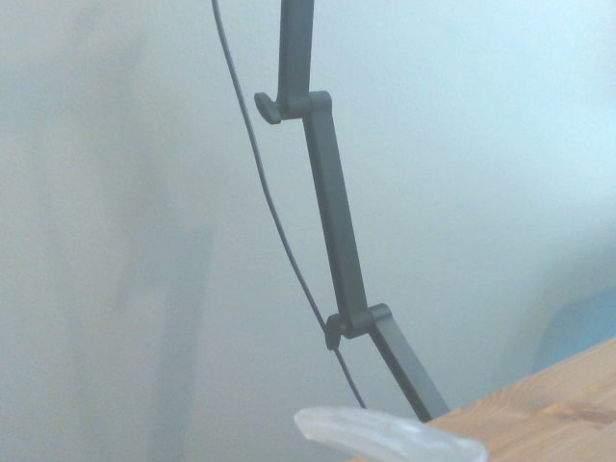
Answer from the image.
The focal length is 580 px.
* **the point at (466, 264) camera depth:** 0.946 m
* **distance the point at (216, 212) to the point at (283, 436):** 0.323 m
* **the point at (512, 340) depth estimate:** 1.043 m
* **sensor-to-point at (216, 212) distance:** 0.702 m
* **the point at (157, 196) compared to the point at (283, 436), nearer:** The point at (157, 196)
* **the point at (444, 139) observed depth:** 0.867 m
